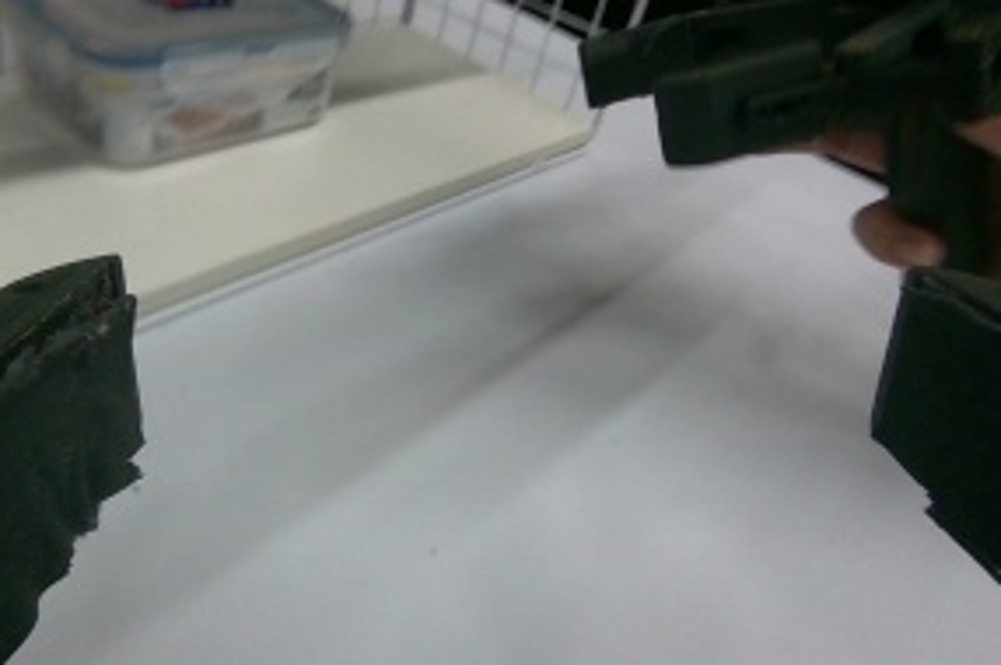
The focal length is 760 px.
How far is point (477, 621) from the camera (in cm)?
19.1
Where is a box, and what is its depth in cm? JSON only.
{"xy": [180, 47], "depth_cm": 27.1}
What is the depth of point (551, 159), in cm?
41.3
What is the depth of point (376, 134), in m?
0.36
